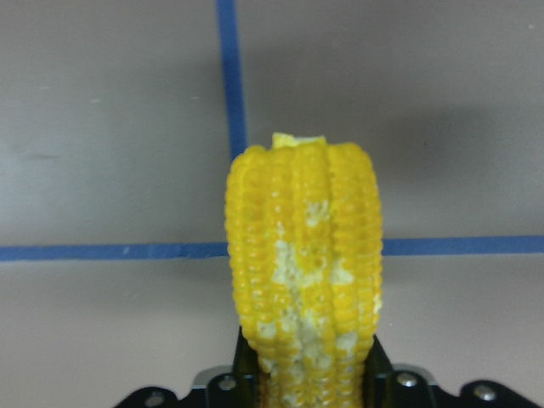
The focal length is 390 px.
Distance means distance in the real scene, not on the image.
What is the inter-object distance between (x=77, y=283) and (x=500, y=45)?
27.4cm

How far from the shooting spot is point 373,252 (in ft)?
0.401

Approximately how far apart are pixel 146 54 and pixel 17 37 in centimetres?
7.5

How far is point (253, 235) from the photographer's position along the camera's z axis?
0.120 meters

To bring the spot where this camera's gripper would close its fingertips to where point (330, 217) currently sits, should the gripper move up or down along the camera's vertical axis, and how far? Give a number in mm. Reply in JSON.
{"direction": "up", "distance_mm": 54}

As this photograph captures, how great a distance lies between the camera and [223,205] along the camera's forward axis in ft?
0.747

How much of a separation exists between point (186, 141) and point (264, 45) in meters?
0.067

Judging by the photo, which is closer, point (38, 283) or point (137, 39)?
point (137, 39)

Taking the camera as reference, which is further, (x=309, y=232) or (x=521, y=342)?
(x=521, y=342)

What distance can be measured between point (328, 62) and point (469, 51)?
2.76 inches

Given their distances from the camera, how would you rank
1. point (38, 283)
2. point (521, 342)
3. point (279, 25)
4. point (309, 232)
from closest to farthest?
point (309, 232) → point (279, 25) → point (521, 342) → point (38, 283)

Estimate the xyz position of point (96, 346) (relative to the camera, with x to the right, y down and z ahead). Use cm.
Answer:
(-11.6, 9.2, 25.6)

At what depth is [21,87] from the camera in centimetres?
22.5

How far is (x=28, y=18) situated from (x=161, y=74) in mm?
81

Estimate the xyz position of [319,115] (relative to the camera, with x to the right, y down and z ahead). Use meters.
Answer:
(0.024, -0.049, 0.211)

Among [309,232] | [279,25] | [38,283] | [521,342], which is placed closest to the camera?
[309,232]

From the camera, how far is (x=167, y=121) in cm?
22.1

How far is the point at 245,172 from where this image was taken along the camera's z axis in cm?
12.3

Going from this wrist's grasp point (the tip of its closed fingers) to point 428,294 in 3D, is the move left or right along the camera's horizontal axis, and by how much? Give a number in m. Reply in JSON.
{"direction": "right", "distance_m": 0.076}

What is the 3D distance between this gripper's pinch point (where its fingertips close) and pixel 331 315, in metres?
0.045

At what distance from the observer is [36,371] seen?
0.870 feet

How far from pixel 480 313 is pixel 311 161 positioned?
0.167 m

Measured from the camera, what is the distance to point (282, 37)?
0.205 m

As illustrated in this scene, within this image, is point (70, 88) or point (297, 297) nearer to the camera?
point (297, 297)

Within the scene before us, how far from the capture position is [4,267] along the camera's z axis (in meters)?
0.251

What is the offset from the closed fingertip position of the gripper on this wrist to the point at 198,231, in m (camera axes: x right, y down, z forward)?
(-0.057, -0.042, 0.072)

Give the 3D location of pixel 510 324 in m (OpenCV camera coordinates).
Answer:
(0.134, 0.068, 0.224)
